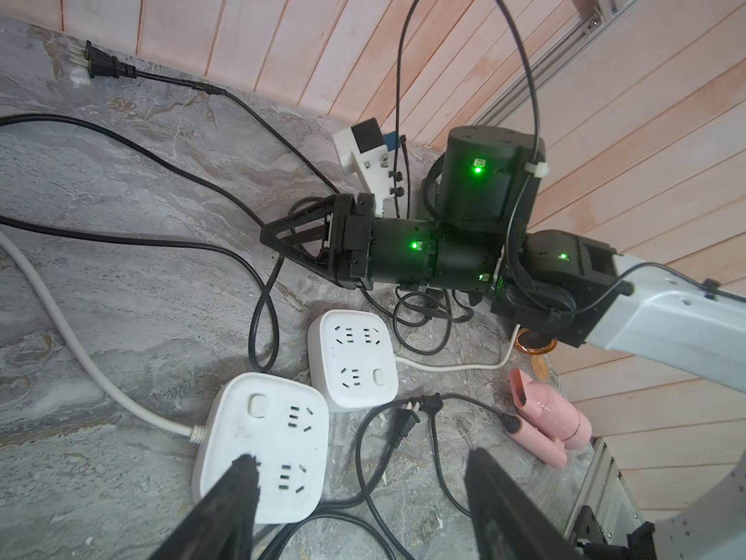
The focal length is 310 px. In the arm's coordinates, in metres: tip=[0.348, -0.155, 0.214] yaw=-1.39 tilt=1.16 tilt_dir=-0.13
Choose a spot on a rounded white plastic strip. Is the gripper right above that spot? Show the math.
Rounded white plastic strip: at (195, 432)
Spot straight below the gripper: (205, 491)
Error right in the image ≈ -0.020 m
Error up in the image ≈ 0.032 m
Image right, in the arm's axes = (cos(yaw), sin(yaw)) = (cos(-1.39), sin(-1.39)) = (0.180, -0.984)
Image up, in the arm's axes = (-sin(yaw), cos(yaw)) = (0.984, 0.180)
Move = error right × image right + error up × image up = -0.020 × (0.180, -0.984) + 0.032 × (0.984, 0.180) = (0.028, 0.025) m
Target = tip + move = (0.348, -0.155) + (0.028, 0.025) = (0.376, -0.130) m
Distance to move = √(0.028² + 0.025²) = 0.038 m
Lined up (within 0.02 m)? 0.038 ≥ 0.02, so no
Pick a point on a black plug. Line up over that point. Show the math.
Black plug: at (102, 65)
Spot straight below the gripper: (205, 491)
Error right in the image ≈ -0.185 m
Error up in the image ≈ 0.323 m
Image right, in the arm's axes = (cos(yaw), sin(yaw)) = (cos(-1.39), sin(-1.39)) = (0.180, -0.984)
Image up, in the arm's axes = (-sin(yaw), cos(yaw)) = (0.984, 0.180)
Move = error right × image right + error up × image up = -0.185 × (0.180, -0.984) + 0.323 × (0.984, 0.180) = (0.285, 0.240) m
Target = tip + move = (0.348, -0.155) + (0.285, 0.240) = (0.633, 0.085) m
Distance to move = √(0.285² + 0.240²) = 0.373 m
Lined up before the move (within 0.02 m)? 0.373 ≥ 0.02, so no
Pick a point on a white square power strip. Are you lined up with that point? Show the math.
White square power strip: at (266, 421)
Spot straight below the gripper: (205, 491)
Error right in the image ≈ 0.027 m
Error up in the image ≈ 0.044 m
Image right, in the arm's axes = (cos(yaw), sin(yaw)) = (cos(-1.39), sin(-1.39)) = (0.180, -0.984)
Image up, in the arm's axes = (-sin(yaw), cos(yaw)) = (0.984, 0.180)
Move = error right × image right + error up × image up = 0.027 × (0.180, -0.984) + 0.044 × (0.984, 0.180) = (0.048, -0.019) m
Target = tip + move = (0.348, -0.155) + (0.048, -0.019) = (0.396, -0.174) m
Distance to move = √(0.048² + (-0.019)²) = 0.052 m
Lined up (within 0.02 m)? 0.052 ≥ 0.02, so no
